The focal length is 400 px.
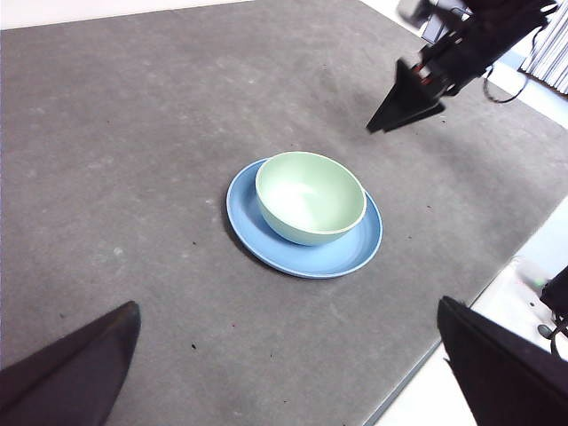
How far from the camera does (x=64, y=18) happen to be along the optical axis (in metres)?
0.71

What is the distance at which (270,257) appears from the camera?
462mm

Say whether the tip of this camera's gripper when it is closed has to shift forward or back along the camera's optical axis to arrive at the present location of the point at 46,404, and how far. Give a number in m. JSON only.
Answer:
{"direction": "back", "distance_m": 0.041}

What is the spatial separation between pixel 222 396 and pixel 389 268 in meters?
0.25

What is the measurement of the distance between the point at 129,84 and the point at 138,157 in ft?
0.56

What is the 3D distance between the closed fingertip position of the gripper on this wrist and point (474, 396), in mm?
53

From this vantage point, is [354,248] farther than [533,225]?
No

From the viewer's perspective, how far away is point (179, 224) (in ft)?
1.55

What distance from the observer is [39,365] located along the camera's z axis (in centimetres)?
8.5

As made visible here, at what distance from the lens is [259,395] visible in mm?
367

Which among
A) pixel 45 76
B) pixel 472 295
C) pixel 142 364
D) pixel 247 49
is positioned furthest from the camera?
pixel 247 49

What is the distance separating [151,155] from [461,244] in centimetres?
44.0

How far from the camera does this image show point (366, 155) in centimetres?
64.9

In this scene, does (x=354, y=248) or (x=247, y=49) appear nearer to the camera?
(x=354, y=248)

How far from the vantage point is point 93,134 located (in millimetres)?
542

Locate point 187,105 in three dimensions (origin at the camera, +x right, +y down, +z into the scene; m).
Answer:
(-0.161, -0.169, 0.630)

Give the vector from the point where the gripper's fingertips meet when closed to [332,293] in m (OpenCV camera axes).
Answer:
(0.046, 0.061, 0.335)

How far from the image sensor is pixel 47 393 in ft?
0.27

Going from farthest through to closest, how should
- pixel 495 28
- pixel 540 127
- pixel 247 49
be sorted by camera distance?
1. pixel 540 127
2. pixel 247 49
3. pixel 495 28

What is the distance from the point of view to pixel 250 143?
605 mm

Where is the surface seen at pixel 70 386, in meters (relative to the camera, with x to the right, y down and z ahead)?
(-0.049, 0.038, 0.090)

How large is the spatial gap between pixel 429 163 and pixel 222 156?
342mm

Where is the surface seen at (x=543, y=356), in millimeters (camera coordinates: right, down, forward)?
(53, 30, 85)

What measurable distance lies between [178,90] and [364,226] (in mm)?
371

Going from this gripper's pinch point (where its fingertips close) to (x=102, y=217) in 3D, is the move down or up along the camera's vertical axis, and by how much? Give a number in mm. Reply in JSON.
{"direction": "up", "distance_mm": 25}

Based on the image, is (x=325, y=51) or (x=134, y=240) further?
(x=325, y=51)

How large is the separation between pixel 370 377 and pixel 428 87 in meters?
0.34
